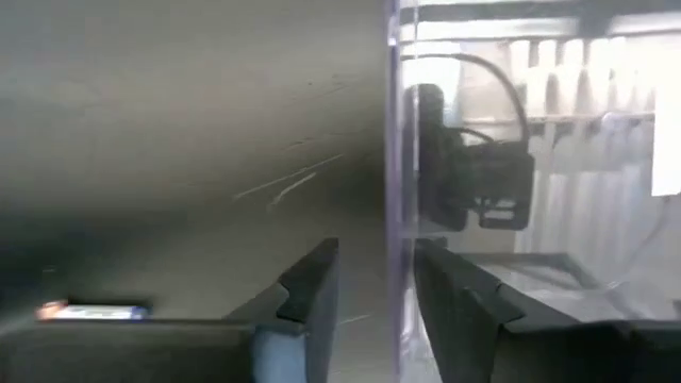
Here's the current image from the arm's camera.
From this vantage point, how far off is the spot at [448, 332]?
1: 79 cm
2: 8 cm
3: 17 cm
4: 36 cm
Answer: 2: 8 cm
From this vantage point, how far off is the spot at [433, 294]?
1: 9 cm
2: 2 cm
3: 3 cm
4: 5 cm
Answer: 1: 9 cm
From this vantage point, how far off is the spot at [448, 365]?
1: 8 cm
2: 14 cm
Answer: 1: 8 cm
